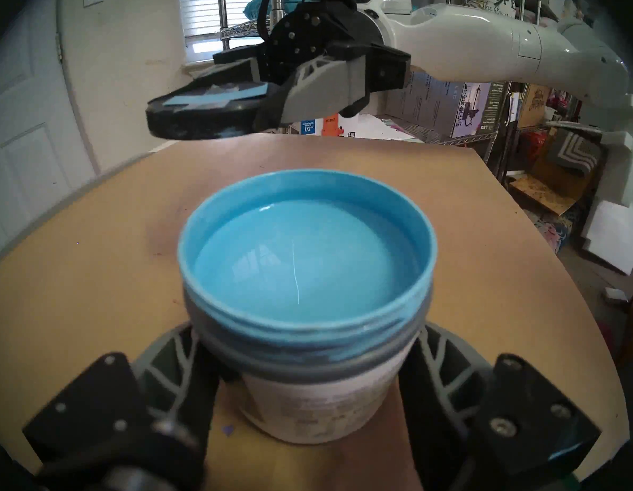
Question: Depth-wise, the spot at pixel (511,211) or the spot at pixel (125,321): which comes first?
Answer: spot at pixel (125,321)

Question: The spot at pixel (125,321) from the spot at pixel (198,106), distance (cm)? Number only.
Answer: 11.8

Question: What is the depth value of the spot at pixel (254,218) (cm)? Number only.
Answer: 9.2

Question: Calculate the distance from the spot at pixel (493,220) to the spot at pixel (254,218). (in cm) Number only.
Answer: 21.9

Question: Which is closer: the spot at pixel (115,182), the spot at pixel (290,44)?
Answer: spot at pixel (290,44)

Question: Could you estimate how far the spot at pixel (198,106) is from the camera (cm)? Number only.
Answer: 10.6

